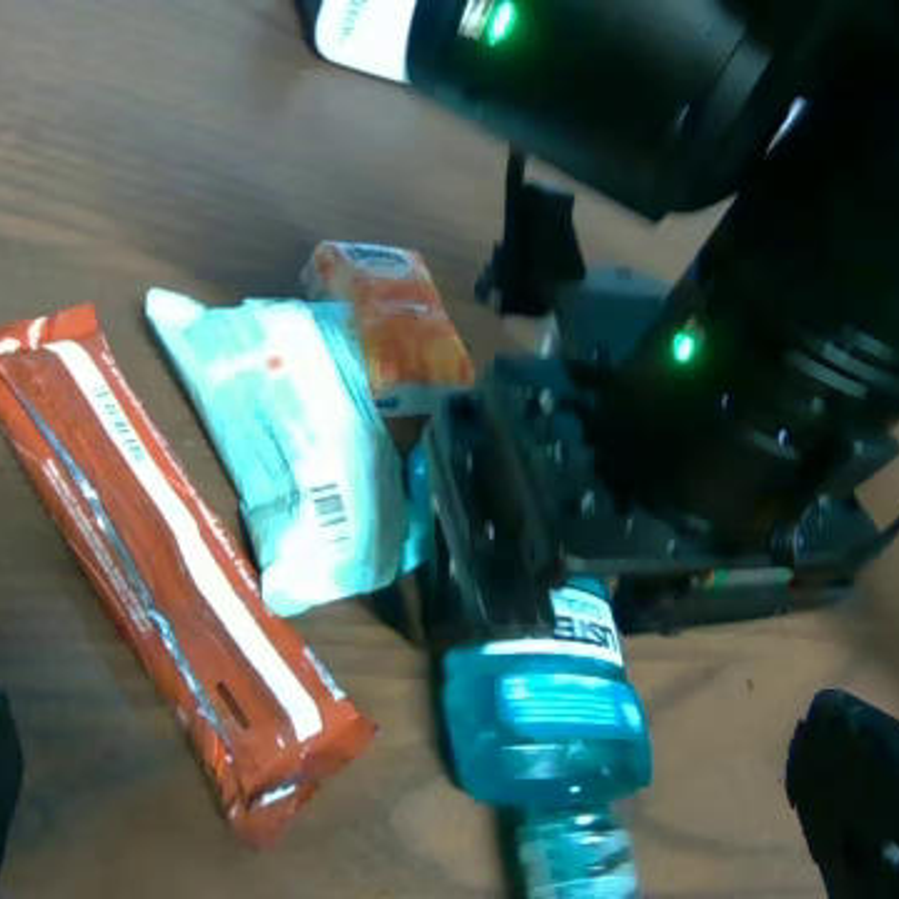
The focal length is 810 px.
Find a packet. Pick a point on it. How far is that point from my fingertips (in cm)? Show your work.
Where the fingertips would meet: pixel (391, 738), depth ≈ 9.5 cm
Packet: pixel (275, 725), depth ≈ 23.0 cm
Forward = object depth − fingertip depth = 23.0 − 9.5 = 13.5 cm
Right of the fingertips ≈ -3.4 cm
Down from the fingertips ≈ 4.4 cm
Straight-line distance = √(forward² + right² + down²) = √(13.5² + (-3.4)² + 4.4²) = 14.6 cm
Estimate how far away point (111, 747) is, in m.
0.218
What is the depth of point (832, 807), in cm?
8.6
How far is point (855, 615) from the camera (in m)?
0.403
